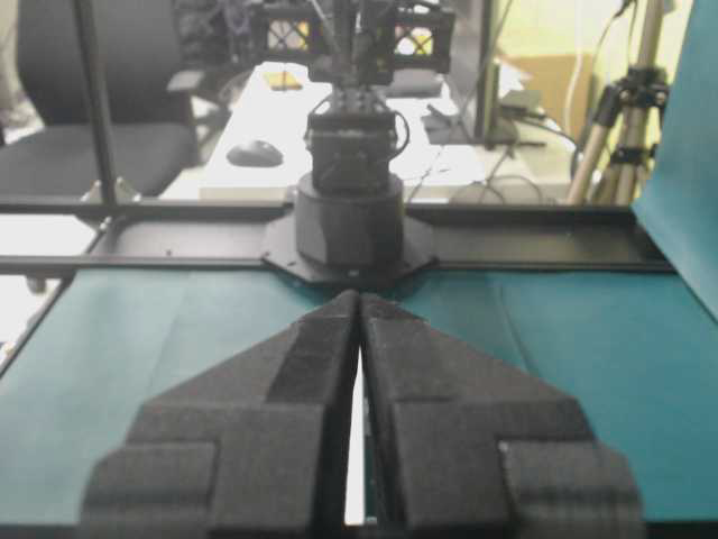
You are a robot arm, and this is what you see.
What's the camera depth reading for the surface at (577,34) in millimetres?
2681

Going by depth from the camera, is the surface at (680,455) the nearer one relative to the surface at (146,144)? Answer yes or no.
Yes

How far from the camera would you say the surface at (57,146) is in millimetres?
1733

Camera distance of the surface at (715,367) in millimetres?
534

